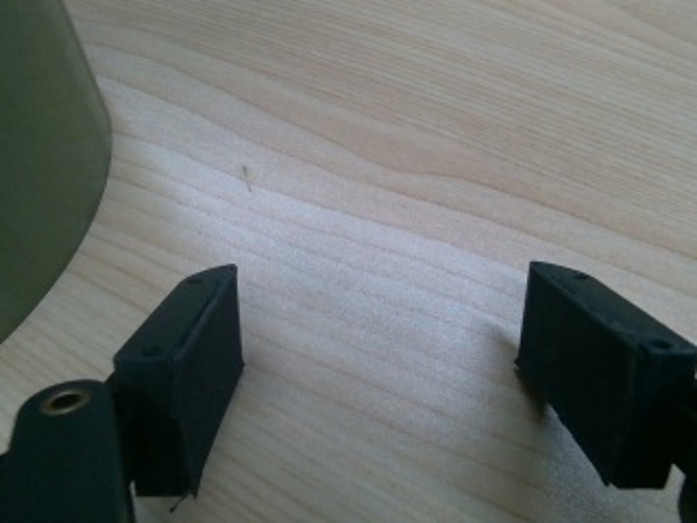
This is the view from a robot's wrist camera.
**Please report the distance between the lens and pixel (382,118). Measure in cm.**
14.5cm

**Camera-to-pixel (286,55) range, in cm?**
16.0cm

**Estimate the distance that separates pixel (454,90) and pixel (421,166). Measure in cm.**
3.5cm

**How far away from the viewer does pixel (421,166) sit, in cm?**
13.5cm

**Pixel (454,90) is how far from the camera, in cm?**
15.2cm

